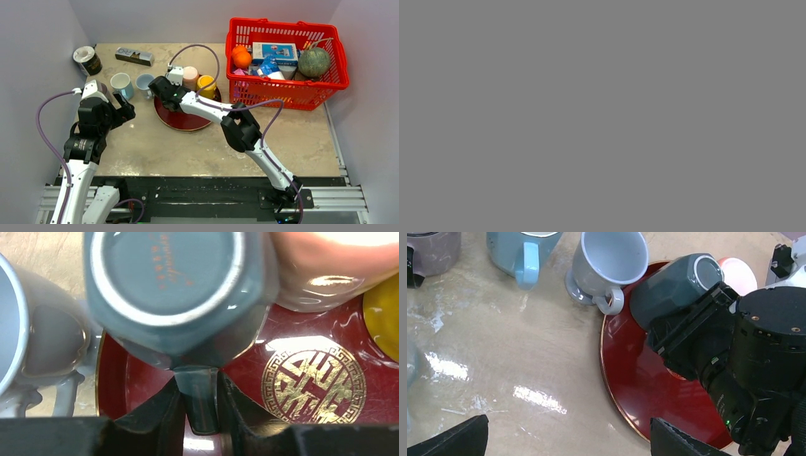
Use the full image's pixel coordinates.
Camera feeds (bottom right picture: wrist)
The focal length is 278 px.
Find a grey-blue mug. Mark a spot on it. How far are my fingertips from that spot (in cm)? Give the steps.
Where the fingertips would meet: pixel (567, 422), depth ≈ 14.8 cm
Grey-blue mug: pixel (610, 257), depth ≈ 35.1 cm
Ahead = object depth - fingertip depth = 35.1 - 14.8 = 20.3 cm
Right of the fingertips ≈ 4.3 cm
Down from the fingertips ≈ -17.6 cm
Straight-line distance = sqrt(ahead^2 + right^2 + down^2) = sqrt(20.3^2 + 4.3^2 + (-17.6)^2) = 27.2 cm
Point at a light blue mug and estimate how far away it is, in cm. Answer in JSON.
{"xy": [525, 232], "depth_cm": 26.8}
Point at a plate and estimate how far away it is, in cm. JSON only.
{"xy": [650, 388], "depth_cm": 41.0}
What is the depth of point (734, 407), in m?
0.218
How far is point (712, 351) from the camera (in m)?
0.257
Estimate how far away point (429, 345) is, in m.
0.316
